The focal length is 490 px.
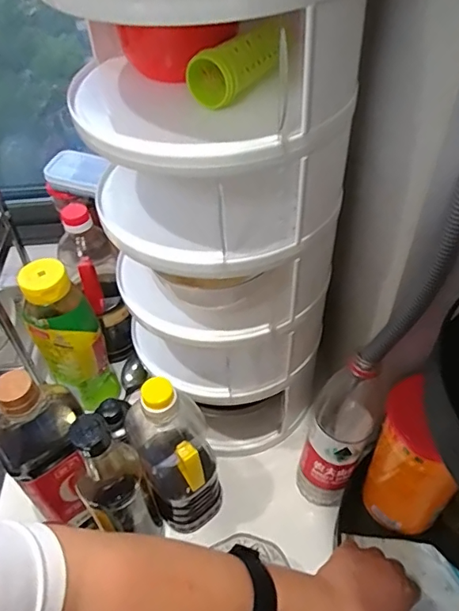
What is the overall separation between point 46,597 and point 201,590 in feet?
0.347

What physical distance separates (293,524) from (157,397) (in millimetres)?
271

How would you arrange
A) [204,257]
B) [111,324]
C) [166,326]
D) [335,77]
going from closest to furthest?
[335,77]
[204,257]
[166,326]
[111,324]

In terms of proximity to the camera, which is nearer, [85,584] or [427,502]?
[85,584]

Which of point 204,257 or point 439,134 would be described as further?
point 204,257

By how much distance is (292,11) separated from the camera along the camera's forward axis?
288 millimetres

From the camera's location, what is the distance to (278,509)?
606mm

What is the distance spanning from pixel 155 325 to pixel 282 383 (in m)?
0.160

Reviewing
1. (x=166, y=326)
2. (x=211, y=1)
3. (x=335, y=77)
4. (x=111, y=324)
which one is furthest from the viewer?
(x=111, y=324)

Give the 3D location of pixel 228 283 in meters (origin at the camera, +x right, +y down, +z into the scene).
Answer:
(-0.001, -0.019, 0.425)

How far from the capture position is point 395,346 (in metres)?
0.477

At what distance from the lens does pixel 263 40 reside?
1.296 feet

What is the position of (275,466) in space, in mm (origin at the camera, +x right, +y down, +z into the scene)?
(60, 208, 640)

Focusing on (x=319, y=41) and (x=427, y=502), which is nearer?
(x=319, y=41)

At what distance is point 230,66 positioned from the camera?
0.363m

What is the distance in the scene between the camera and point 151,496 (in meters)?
0.528

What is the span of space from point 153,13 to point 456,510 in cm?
54.6

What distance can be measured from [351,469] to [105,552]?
0.328 m

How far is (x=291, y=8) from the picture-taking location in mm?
286

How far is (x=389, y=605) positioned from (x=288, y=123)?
0.408m

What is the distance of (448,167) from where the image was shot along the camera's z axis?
342mm

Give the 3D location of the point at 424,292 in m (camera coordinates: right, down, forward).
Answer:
(0.161, -0.011, 0.409)

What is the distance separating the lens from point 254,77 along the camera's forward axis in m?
0.391
